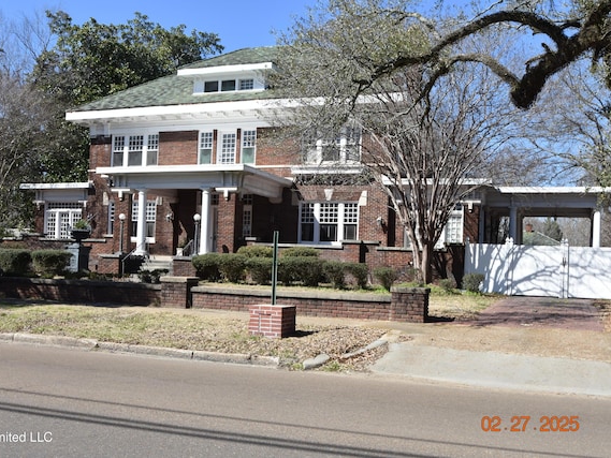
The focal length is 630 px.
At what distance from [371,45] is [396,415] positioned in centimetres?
838

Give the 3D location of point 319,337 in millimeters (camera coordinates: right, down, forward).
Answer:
(264, 2050, 11861)

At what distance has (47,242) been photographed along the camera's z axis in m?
28.0

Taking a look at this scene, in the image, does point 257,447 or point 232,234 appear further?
point 232,234

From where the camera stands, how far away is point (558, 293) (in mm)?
21051

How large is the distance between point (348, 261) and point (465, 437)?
16.1 m

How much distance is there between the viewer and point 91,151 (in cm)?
3109

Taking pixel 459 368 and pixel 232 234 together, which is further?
pixel 232 234

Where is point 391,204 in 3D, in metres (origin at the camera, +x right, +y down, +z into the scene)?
(3.45, -0.99, 25.24)

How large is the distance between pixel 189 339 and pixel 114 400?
4314 mm

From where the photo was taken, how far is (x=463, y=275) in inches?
876

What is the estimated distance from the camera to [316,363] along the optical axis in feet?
33.1

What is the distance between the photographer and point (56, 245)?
28.0 metres

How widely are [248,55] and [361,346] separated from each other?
890 inches

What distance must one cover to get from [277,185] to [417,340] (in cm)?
1615

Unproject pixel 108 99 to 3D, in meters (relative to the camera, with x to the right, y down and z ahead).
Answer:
(-9.98, -6.60, 31.80)

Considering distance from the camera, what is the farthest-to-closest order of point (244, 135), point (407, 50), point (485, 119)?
point (244, 135)
point (485, 119)
point (407, 50)

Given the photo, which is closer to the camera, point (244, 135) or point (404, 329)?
point (404, 329)

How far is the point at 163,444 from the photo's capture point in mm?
5660

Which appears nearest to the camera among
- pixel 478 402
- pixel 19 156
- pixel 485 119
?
pixel 478 402

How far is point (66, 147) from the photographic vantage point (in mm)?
38943

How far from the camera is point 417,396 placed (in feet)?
26.8

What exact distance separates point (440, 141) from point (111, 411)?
15.0m
